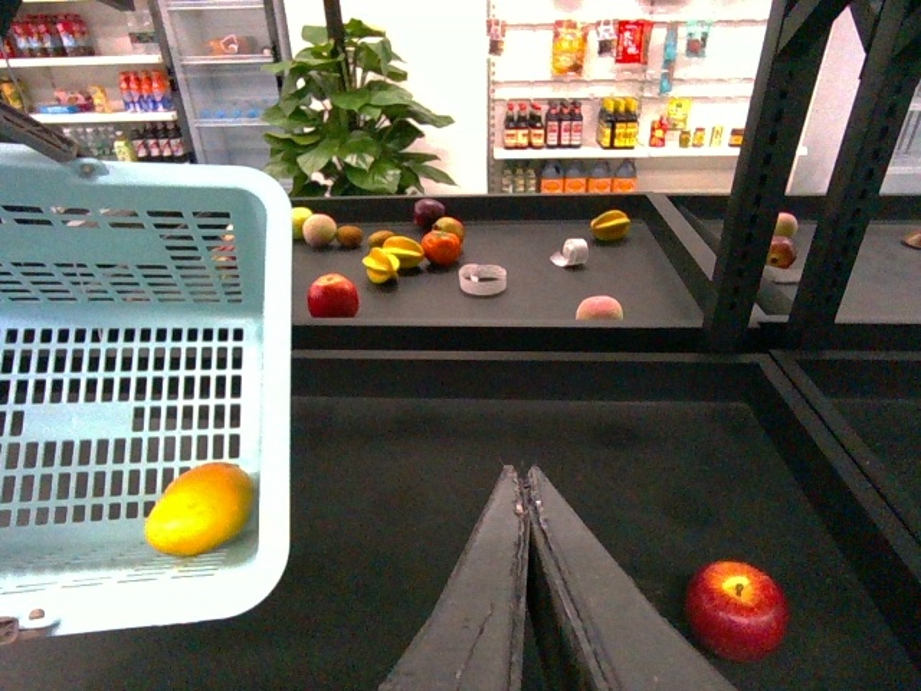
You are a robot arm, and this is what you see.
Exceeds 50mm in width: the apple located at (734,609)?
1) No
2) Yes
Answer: 2
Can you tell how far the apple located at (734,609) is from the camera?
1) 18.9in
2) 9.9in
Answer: 1
